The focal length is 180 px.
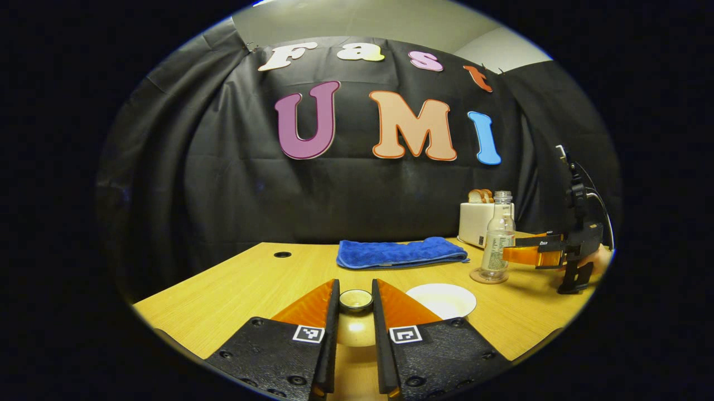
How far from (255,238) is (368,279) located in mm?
484

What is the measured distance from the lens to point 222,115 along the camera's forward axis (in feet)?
1.522

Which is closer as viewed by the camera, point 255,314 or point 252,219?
point 255,314

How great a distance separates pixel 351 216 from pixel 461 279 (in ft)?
1.354

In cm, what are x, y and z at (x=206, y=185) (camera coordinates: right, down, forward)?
(-54.3, -7.6, 47.8)

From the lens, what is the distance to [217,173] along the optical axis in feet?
1.648

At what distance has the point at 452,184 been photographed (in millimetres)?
597

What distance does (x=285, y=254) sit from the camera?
47.5 centimetres

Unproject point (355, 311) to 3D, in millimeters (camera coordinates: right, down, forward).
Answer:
(0, 85, 104)

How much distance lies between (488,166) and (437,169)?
26.4 centimetres

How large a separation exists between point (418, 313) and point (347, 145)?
0.581 meters

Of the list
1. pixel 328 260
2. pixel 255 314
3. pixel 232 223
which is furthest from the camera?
pixel 232 223

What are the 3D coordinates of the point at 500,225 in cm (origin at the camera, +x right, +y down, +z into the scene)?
(25.9, 4.3, 24.1)

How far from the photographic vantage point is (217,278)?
0.252 meters

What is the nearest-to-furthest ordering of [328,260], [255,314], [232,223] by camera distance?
[255,314], [328,260], [232,223]

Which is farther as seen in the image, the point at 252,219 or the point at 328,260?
the point at 252,219

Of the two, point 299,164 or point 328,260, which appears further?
point 299,164

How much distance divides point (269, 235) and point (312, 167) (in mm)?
322

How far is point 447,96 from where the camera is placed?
568 millimetres

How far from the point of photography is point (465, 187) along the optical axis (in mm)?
598

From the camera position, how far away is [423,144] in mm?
574

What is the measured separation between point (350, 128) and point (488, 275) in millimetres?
620

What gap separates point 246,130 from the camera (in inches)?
21.04
